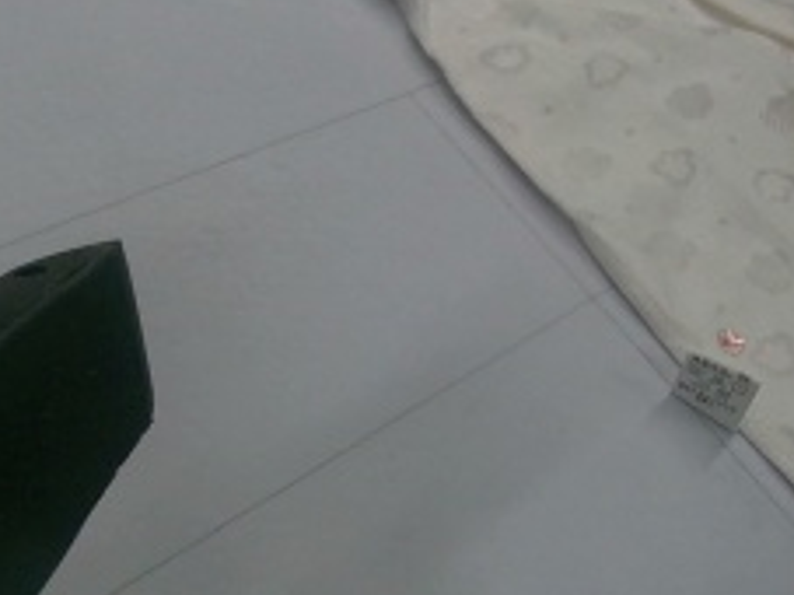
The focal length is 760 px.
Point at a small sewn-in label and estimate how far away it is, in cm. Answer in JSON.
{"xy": [715, 390], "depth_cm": 19.7}
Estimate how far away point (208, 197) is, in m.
0.211
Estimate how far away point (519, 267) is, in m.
0.221
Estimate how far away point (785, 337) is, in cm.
22.4
